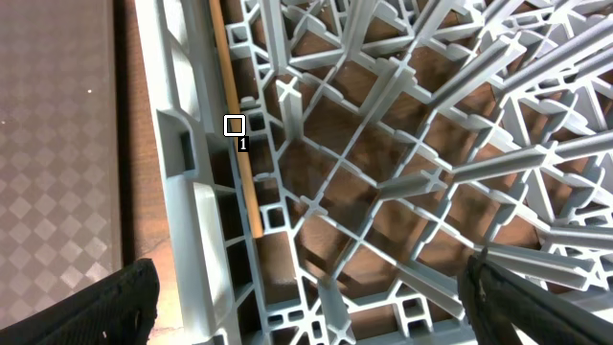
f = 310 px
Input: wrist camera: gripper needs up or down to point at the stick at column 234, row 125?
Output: Up
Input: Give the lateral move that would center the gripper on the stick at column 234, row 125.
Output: Left 1.8 inches
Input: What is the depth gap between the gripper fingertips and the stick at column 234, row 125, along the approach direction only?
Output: Approximately 5.0 inches
